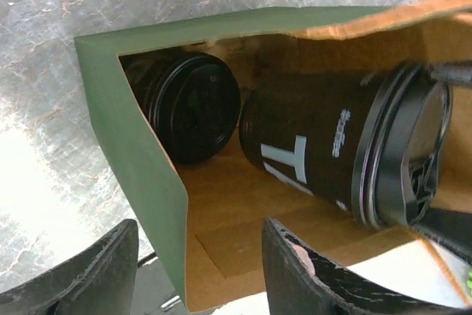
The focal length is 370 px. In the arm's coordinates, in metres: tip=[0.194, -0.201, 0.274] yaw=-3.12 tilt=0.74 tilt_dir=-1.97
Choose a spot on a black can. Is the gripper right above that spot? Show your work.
Black can: pixel (345, 129)
Where the gripper would land: (112, 145)
Offset right in the picture: about 0.075 m
Offset up in the picture: about 0.035 m
Picture right, in the arm's axes = (cos(yaw), sin(yaw)) = (cos(-3.12), sin(-3.12)) = (-1.000, -0.022)
Picture up, in the arm's axes = (-sin(yaw), cos(yaw)) = (0.022, -1.000)
Move = offset right * picture right + offset up * picture up = 0.075 * (-1.000, -0.022) + 0.035 * (0.022, -1.000) = (-0.074, -0.037) m
Goal = tip + move = (0.194, -0.201) + (-0.074, -0.037) = (0.120, -0.238) m
Distance to move = sqrt((-0.074)^2 + (-0.037)^2) = 0.083 m
Lined up (within 0.02 m)? 0.083 >= 0.02, so no
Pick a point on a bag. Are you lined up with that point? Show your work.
Bag: pixel (203, 205)
Where the gripper would land: (112, 145)
Offset right in the picture: about 0.038 m
Offset up in the picture: about -0.021 m
Picture right, in the arm's axes = (cos(yaw), sin(yaw)) = (cos(-3.12), sin(-3.12)) = (-1.000, -0.022)
Picture up, in the arm's axes = (-sin(yaw), cos(yaw)) = (0.022, -1.000)
Move = offset right * picture right + offset up * picture up = 0.038 * (-1.000, -0.022) + (-0.021) * (0.022, -1.000) = (-0.038, 0.020) m
Goal = tip + move = (0.194, -0.201) + (-0.038, 0.020) = (0.156, -0.181) m
Distance to move = sqrt((-0.038)^2 + 0.020^2) = 0.043 m
Lined up (within 0.02 m)? 0.043 >= 0.02, so no
